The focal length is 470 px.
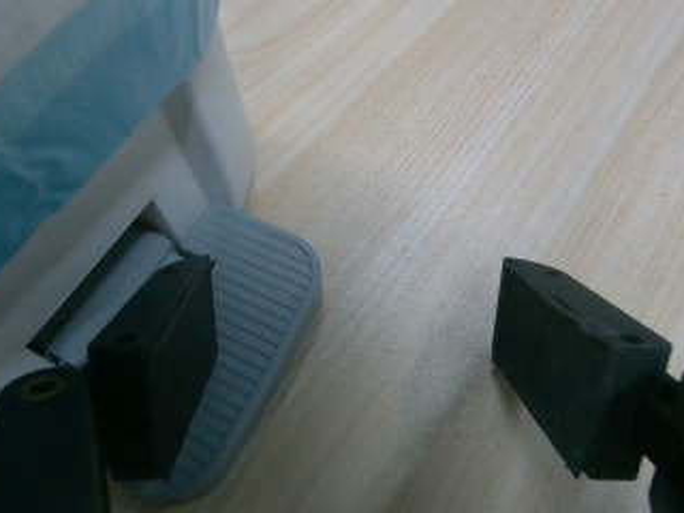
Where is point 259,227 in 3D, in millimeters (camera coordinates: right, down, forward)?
(-22, -8, 123)

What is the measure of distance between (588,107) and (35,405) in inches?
6.60

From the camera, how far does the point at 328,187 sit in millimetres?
146

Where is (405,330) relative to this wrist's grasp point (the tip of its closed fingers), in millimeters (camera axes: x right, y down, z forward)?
(11, 11, 4)

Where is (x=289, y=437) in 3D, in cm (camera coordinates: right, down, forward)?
(-1.2, 4.2, 10.6)

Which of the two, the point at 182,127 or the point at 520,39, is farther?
the point at 520,39

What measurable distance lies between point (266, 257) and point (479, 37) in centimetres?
12.7

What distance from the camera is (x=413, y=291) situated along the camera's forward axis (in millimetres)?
123

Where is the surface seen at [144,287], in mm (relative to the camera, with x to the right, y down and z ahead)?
(-35, 5, 80)

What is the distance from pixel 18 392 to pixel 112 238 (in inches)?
1.86

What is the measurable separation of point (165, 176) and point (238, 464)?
0.069 metres

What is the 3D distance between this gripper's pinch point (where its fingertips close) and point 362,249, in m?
0.021

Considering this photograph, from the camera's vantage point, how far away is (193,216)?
4.81 inches

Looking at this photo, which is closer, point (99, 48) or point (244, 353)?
point (99, 48)

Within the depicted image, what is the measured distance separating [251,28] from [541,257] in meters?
0.156

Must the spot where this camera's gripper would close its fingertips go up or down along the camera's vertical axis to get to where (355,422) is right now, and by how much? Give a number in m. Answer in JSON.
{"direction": "down", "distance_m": 0.030}

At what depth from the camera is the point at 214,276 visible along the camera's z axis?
0.116 meters

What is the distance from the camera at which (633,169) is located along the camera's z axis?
0.453 feet

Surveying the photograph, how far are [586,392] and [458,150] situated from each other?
9.5cm

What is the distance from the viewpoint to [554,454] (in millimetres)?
99

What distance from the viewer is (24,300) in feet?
0.279

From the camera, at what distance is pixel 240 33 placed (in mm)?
200

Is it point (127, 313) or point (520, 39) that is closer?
point (127, 313)

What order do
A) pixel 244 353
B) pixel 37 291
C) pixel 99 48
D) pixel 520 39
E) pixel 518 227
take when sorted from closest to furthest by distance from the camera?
pixel 99 48, pixel 37 291, pixel 244 353, pixel 518 227, pixel 520 39

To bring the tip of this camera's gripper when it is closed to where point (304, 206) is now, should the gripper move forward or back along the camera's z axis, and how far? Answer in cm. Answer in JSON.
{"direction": "forward", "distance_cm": 2.9}

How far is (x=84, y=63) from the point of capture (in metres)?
0.061

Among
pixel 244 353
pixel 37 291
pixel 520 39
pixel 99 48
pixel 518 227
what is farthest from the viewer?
pixel 520 39
